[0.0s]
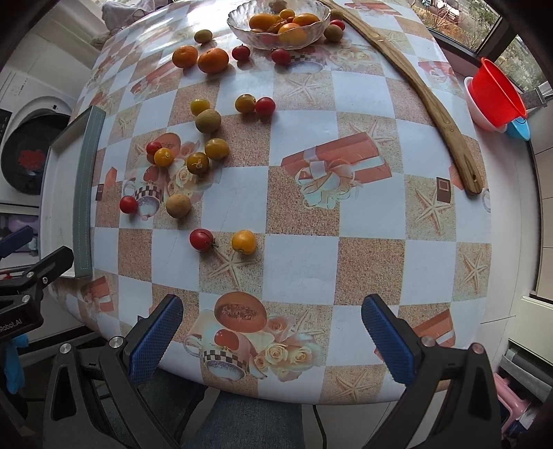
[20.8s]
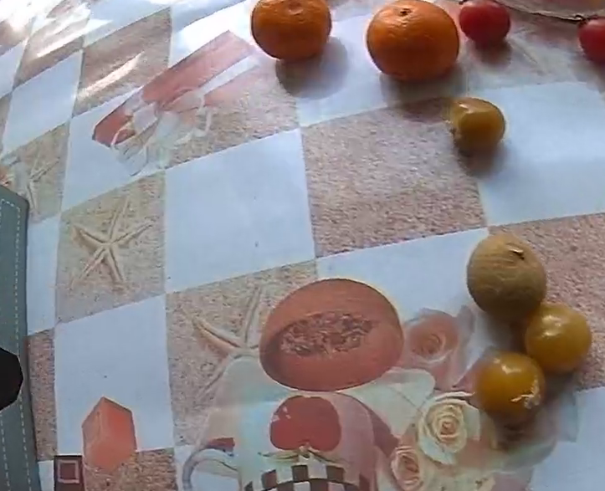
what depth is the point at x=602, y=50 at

18.5 cm

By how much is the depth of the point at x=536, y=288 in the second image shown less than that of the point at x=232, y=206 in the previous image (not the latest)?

5.0 cm

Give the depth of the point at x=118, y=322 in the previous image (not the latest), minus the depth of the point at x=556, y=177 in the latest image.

3.9 cm

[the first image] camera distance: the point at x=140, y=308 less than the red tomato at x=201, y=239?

no

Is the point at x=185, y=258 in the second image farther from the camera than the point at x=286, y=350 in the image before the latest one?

yes

